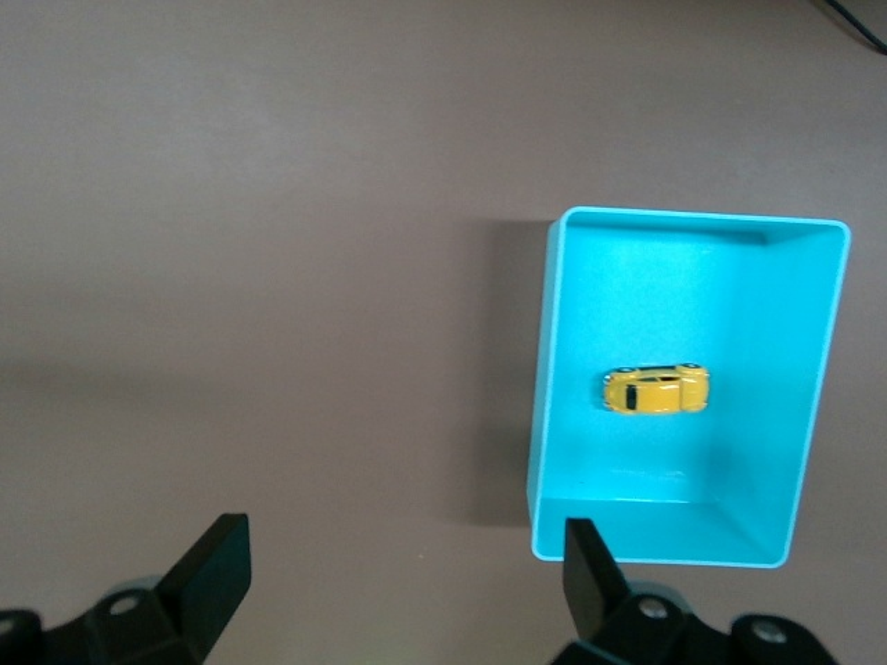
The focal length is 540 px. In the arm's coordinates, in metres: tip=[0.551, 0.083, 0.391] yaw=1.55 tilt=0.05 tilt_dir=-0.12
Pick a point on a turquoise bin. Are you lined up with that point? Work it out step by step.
Turquoise bin: pixel (548, 363)
Going straight down, the gripper lands at: (434, 328)
Gap right in the image ≈ 0.099 m
Gap up in the image ≈ -0.017 m
Image right, in the arm's axes = (cos(yaw), sin(yaw)) = (cos(1.55), sin(1.55)) = (0.021, 1.000)
Image up, in the arm's axes = (-sin(yaw), cos(yaw)) = (-1.000, 0.021)
Move = gap right · image right + gap up · image up = 0.099 · (0.021, 1.000) + (-0.017) · (-1.000, 0.021) = (0.019, 0.099) m
Goal = tip + move = (0.551, 0.083) + (0.019, 0.099) = (0.570, 0.182) m
Distance to move = √(0.019² + 0.099²) = 0.101 m
Lined up (within 0.02 m)? 0.101 ≥ 0.02, so no
